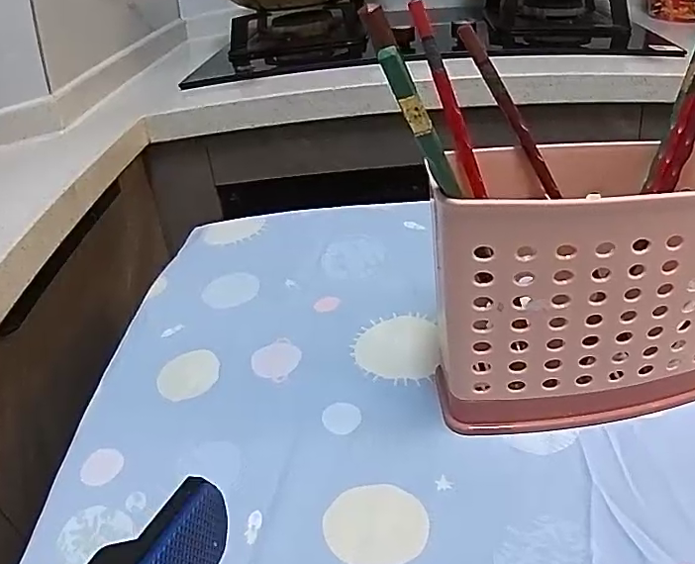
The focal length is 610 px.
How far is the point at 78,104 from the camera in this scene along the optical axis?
82.5 centimetres

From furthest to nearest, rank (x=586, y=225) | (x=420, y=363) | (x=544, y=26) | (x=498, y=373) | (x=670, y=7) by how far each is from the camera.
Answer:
(x=670, y=7) → (x=544, y=26) → (x=420, y=363) → (x=498, y=373) → (x=586, y=225)

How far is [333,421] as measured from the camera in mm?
354

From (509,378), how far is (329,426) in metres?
0.109

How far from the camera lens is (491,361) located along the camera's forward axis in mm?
304

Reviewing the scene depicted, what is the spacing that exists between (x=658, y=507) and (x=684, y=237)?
13.8 centimetres

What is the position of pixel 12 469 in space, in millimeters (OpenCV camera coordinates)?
(-308, 160, 470)

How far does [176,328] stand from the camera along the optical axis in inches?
17.80

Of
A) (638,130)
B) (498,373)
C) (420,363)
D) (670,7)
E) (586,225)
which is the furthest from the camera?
(670,7)

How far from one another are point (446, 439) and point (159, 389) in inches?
7.68

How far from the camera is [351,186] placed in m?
0.822

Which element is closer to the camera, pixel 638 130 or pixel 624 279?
pixel 624 279

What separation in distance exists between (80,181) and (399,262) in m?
0.373

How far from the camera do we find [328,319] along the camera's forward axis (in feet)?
1.426

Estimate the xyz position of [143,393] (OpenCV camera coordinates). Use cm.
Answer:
(-14.1, 7.3, 39.5)

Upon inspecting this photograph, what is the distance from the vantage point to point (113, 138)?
2.331 ft

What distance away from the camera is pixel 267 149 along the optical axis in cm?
79.6

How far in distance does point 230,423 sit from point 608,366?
22.4cm

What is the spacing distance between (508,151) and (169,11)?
1128 mm

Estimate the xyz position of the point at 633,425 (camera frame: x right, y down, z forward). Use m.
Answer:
(0.161, 0.083, 0.314)

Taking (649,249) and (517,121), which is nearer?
(649,249)

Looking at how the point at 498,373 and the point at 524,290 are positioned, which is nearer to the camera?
the point at 524,290

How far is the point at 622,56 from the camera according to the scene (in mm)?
763
